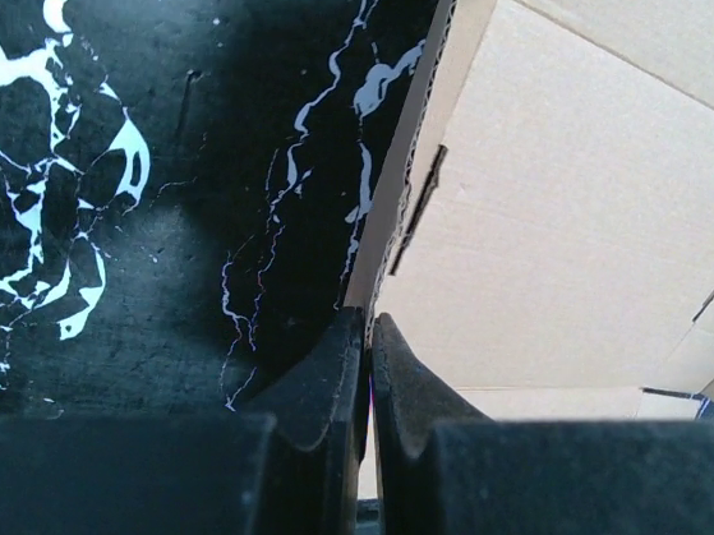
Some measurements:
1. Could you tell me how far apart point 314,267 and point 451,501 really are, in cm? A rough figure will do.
~19cm
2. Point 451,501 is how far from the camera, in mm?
Roughly 33mm.
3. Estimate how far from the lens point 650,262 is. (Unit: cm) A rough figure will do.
32cm or so.
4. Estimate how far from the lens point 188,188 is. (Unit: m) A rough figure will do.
I'd say 0.19m.
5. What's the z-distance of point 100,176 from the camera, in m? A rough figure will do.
About 0.18m from the camera.
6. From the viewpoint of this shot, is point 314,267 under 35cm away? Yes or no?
Yes
